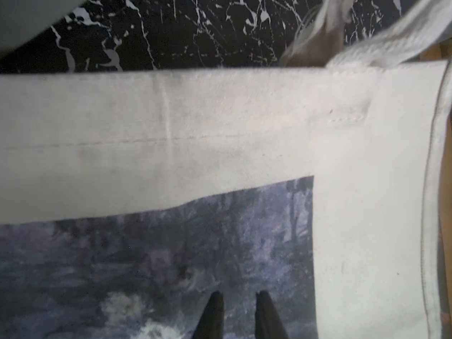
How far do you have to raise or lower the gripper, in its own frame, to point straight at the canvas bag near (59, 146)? Move the gripper 5.3 cm up.
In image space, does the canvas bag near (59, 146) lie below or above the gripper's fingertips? In the picture, the canvas bag near (59, 146) is above the gripper's fingertips.
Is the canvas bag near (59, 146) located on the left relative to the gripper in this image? Yep.
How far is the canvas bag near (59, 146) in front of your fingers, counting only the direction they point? The canvas bag near (59, 146): 2.5 cm.
